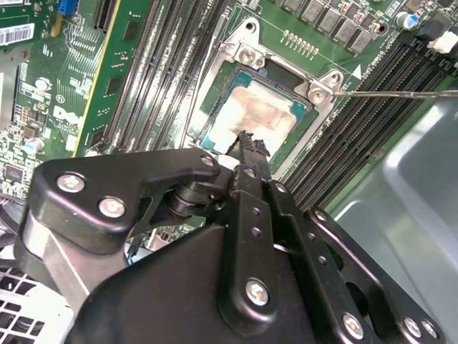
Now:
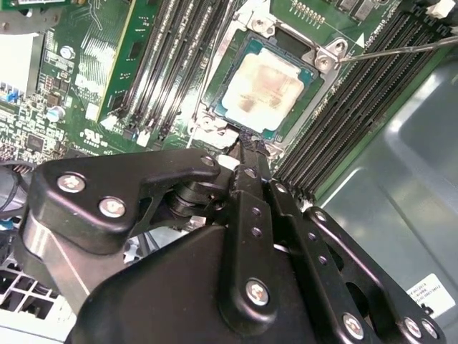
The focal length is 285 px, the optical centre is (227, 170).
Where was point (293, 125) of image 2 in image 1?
[286, 157]
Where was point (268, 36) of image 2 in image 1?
[257, 68]
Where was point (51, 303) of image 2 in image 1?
[32, 340]
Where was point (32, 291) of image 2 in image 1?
[12, 328]
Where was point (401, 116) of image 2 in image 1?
[400, 148]
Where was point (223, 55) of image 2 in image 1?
[210, 87]
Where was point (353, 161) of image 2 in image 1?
[350, 193]
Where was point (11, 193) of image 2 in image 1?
out of view
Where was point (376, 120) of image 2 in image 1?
[374, 153]
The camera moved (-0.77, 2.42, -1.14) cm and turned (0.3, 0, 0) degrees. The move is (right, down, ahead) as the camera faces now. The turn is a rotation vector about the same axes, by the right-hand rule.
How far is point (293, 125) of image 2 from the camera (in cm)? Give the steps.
In image 1: (286, 157)
Lens distortion: small
Corrected for the turn = (286, 157) rotated by (-0.3, 0, 0) degrees = (286, 158)
Parallax in y = 158 - 125 = 33 px
Pixels from centre = 158 - 170 = -12 px
Depth = (focal length * move down - pixels from centre * move ahead) / parallax = (285 * 2.42 - (-12) * (-1.14)) / 33 = (689.7 - 13.68) / 33 = 676.02 / 33 = 20.5 cm
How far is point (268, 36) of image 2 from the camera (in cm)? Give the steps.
In image 1: (257, 68)
Lens distortion: small
Corrected for the turn = (257, 68) rotated by (-0.3, 0, 0) degrees = (257, 70)
Parallax in y = 70 - 36 = 34 px
Pixels from centre = 70 - 170 = -100 px
Depth = (focal length * move down - pixels from centre * move ahead) / parallax = (285 * 2.42 - (-100) * (-1.14)) / 34 = (689.7 - 114) / 34 = 575.7 / 34 = 16.9 cm
